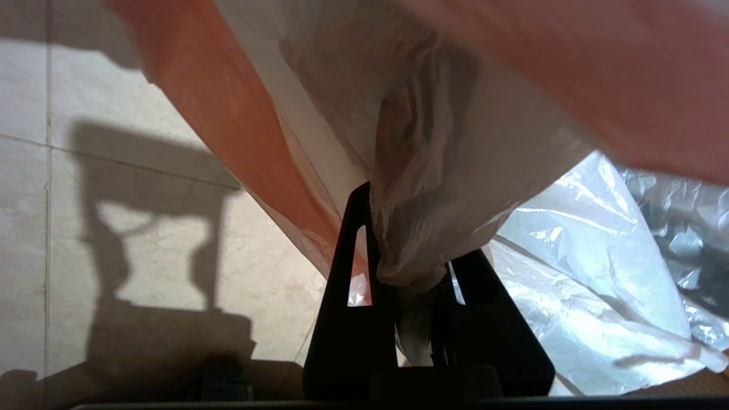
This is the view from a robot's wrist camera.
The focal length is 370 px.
Measured from the camera, pixel (232, 330) sits behind pixel (66, 230) by 130 mm.
The estimated distance from pixel (171, 384) to pixel (160, 185) is 328 mm.
Pixel (86, 181) and pixel (50, 25) differ in depth, and the closer of them is pixel (50, 25).
Comparing pixel (160, 185) with pixel (171, 384), the nearer to the camera is pixel (160, 185).
Seen from the camera, pixel (158, 198) lies at a depth of 365 mm.
In the real scene, pixel (50, 25) and pixel (66, 230) are separated by 191 mm, point to point.
